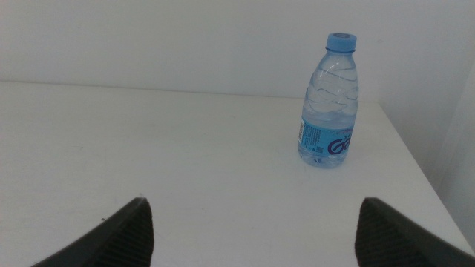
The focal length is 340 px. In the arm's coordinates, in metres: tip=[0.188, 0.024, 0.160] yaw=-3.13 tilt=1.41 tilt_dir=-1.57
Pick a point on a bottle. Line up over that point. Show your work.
Bottle: pixel (329, 104)
Spot straight below the gripper: below the picture
Offset right in the picture ≈ 0.102 m
Offset up in the picture ≈ 0.267 m
Picture right, in the arm's axes = (cos(yaw), sin(yaw)) = (cos(-3.13), sin(-3.13)) = (-1.000, -0.012)
Picture up, in the arm's axes = (-sin(yaw), cos(yaw)) = (0.012, -1.000)
Move = offset right × picture right + offset up × picture up = 0.102 × (-1.000, -0.012) + 0.267 × (0.012, -1.000) = (-0.099, -0.268) m
New position = tip + move = (0.188, 0.024) + (-0.099, -0.268) = (0.089, -0.244) m
Length of the move = √((-0.099)² + (-0.268)²) = 0.286 m
Lined up before moving (within 0.02 m)? 0.286 ≥ 0.02, so no
